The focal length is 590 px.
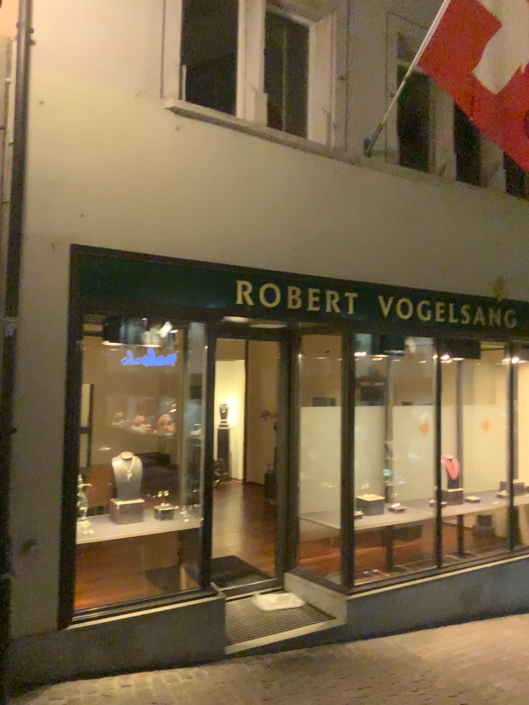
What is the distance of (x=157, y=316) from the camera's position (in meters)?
4.24

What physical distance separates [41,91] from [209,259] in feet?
5.08

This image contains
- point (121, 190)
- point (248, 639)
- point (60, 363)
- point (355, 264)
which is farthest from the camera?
point (355, 264)

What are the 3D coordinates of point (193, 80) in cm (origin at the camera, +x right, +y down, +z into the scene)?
(-52, -197, 434)

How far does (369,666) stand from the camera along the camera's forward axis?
4383mm

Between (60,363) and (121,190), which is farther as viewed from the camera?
(121,190)

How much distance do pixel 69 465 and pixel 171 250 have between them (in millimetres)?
1632

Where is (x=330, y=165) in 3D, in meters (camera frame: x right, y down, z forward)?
(0.57, -1.53, 4.98)

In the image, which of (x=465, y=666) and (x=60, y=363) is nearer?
(x=60, y=363)

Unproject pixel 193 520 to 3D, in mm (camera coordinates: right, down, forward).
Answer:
(-539, 1343, 4469)

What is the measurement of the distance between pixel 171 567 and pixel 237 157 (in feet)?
10.3

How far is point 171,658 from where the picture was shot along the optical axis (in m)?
4.05

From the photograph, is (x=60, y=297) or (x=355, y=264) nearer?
(x=60, y=297)

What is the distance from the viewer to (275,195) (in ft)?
15.4

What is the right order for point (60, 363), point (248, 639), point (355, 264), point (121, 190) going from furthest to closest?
1. point (355, 264)
2. point (248, 639)
3. point (121, 190)
4. point (60, 363)

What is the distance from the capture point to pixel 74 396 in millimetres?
3805

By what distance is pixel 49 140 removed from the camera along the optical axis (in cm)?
376

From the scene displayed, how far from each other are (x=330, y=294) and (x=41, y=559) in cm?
290

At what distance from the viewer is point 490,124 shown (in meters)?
4.15

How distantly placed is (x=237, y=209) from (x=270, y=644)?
3365mm

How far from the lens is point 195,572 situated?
446 centimetres

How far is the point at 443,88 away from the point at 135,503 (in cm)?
397

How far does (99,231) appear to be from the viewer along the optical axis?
3939 millimetres
